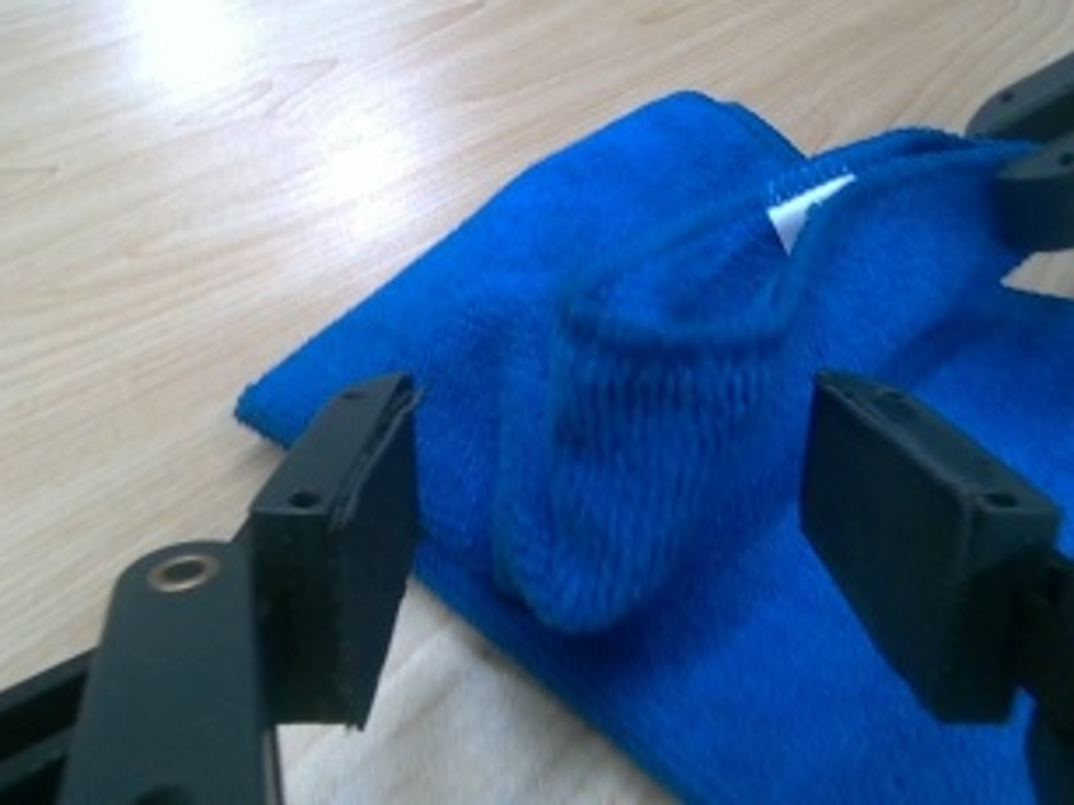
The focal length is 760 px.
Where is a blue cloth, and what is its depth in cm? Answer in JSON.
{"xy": [610, 330], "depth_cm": 9.1}
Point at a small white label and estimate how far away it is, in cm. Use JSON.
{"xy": [785, 215], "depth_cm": 13.0}
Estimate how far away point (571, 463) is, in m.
0.094
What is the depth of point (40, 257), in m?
0.196
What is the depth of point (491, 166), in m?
0.231
